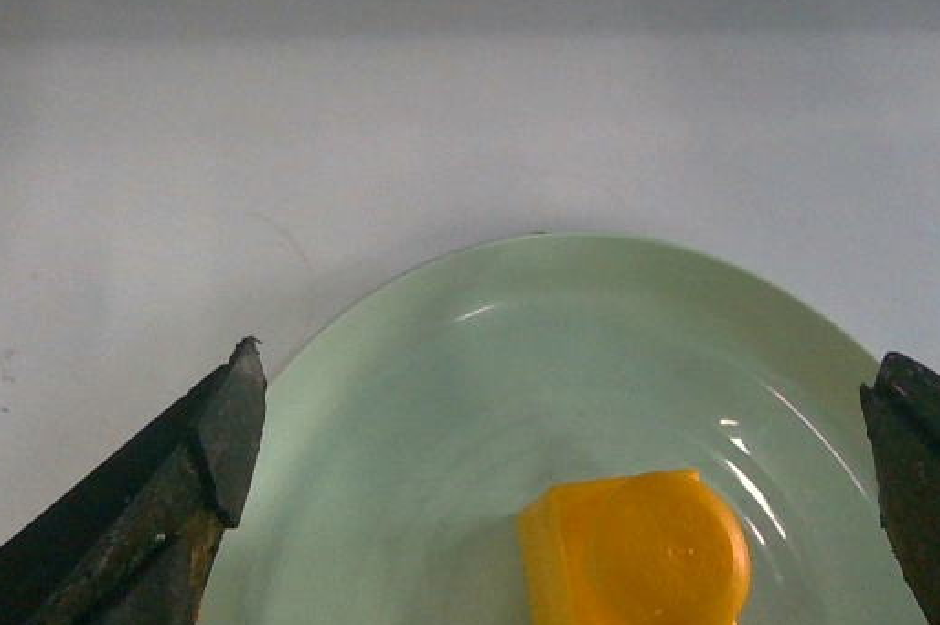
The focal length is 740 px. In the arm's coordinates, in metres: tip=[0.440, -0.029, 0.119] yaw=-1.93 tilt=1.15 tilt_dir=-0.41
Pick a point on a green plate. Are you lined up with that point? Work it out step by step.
Green plate: at (445, 395)
Where the gripper would land if lowered vertically: (498, 533)
Gap right in the image ≈ -0.013 m
Gap up in the image ≈ 0.031 m
Image right, in the arm's axes = (cos(yaw), sin(yaw)) = (cos(-1.93), sin(-1.93)) = (-0.352, -0.936)
Image up, in the arm's axes = (-sin(yaw), cos(yaw)) = (0.936, -0.352)
Move = gap right × image right + gap up × image up = -0.013 × (-0.352, -0.936) + 0.031 × (0.936, -0.352) = (0.034, 0.001) m
Goal = tip + move = (0.440, -0.029) + (0.034, 0.001) = (0.474, -0.028) m
Distance to move = √(0.034² + 0.001²) = 0.034 m
Lined up (within 0.02 m)? 0.034 ≥ 0.02, so no
